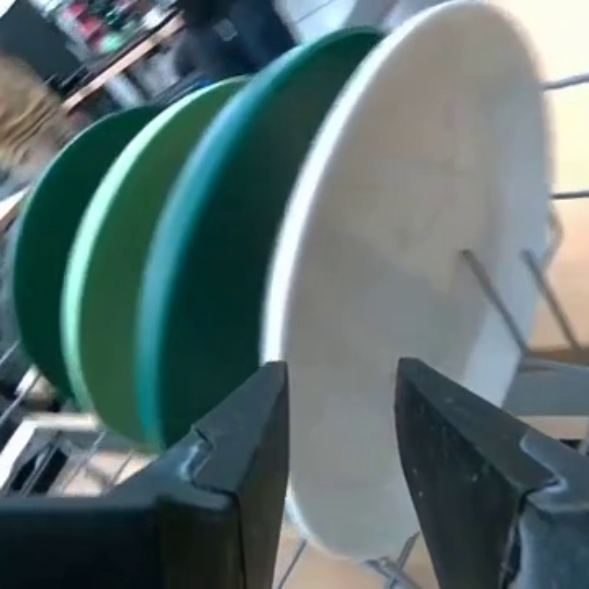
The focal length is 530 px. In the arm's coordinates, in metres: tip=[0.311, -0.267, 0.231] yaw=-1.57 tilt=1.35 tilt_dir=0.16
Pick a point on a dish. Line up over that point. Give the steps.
Dish: pixel (113, 234)
Where the gripper would land: below the picture
Gap right in the picture ≈ -0.113 m
Gap up in the picture ≈ 0.149 m
Picture right, in the arm's axes = (cos(yaw), sin(yaw)) = (cos(-1.57), sin(-1.57)) = (0.001, -1.000)
Picture up, in the arm's axes = (-sin(yaw), cos(yaw)) = (1.000, 0.001)
Move = gap right × picture right + gap up × picture up = -0.113 × (0.001, -1.000) + 0.149 × (1.000, 0.001) = (0.149, 0.113) m
Target = tip + move = (0.311, -0.267) + (0.149, 0.113) = (0.460, -0.154) m
Length of the move = √(0.149² + 0.113²) = 0.187 m
Lined up already (within 0.02 m)? 0.187 ≥ 0.02, so no
